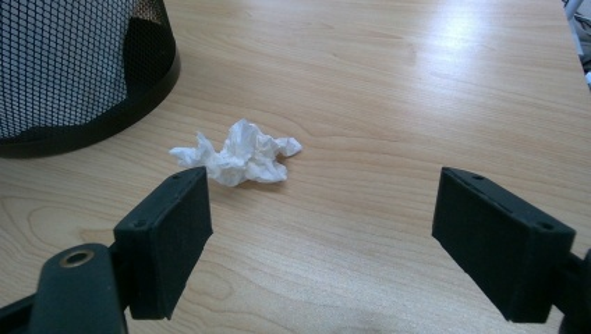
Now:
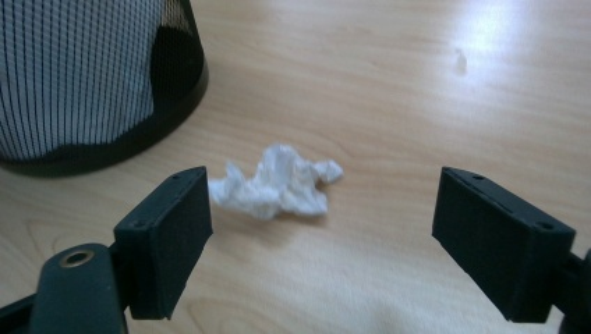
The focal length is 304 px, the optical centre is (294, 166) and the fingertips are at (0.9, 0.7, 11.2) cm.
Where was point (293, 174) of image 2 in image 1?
[256, 147]
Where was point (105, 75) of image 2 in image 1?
[78, 62]
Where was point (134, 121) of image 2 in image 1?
[107, 105]
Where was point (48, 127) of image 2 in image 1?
[22, 108]
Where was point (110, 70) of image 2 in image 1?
[84, 56]
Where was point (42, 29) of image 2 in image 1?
[17, 16]
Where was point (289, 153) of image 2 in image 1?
[252, 128]
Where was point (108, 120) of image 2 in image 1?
[82, 103]
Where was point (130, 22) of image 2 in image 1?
[103, 13]
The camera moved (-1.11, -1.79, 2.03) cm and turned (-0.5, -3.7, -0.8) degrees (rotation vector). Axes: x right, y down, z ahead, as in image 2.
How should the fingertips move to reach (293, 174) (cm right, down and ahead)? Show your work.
In image 1: (256, 147)
Lens distortion: small
Corrected for the turn = (256, 147) rotated by (0.5, 3.7, 0.8) degrees = (276, 144)
Shift in y = 144 - 174 = -30 px
Pixels from centre = 144 - 166 = -22 px
Depth = (focal length * move down - pixels from centre * move ahead) / shift = (304 * (-1.79) - (-22) * 2.03) / (-30) = (-544.16 - (-44.66)) / (-30) = -499.5 / (-30) = 16.6 cm
Right of the camera = (x - centre x) * depth / focal length = (293 - 294) * 16.6 / 304 = -0.1 cm
Down from the camera = (y - centre y) * depth / focal length = (174 - 166) * 16.6 / 304 = 0.4 cm
Offset = (right, down, depth) - fingertips = (-0.1, 0.4, 16.6) - (0.9, 0.7, 11.2) = (-1.0, -0.3, 5.4) cm
Between the fingers? no
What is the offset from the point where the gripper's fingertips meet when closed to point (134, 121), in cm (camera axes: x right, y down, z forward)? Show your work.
In image 1: (107, 105)
Lens distortion: small
Corrected for the turn = (107, 105) rotated by (0.5, 3.7, 0.8) degrees = (134, 102)
Shift in y = 102 - 121 = -19 px
Pixels from centre = 102 - 166 = -64 px
Depth = (focal length * move down - pixels from centre * move ahead) / shift = (304 * (-1.79) - (-64) * 2.03) / (-19) = (-544.16 - (-129.92)) / (-19) = -414.24 / (-19) = 21.8 cm
Right of the camera = (x - centre x) * depth / focal length = (134 - 294) * 21.8 / 304 = -11.5 cm
Down from the camera = (y - centre y) * depth / focal length = (121 - 166) * 21.8 / 304 = -3.2 cm
Offset = (right, down, depth) - fingertips = (-11.5, -3.2, 21.8) - (0.9, 0.7, 11.2) = (-12.4, -3.9, 10.6) cm
Between the fingers? no
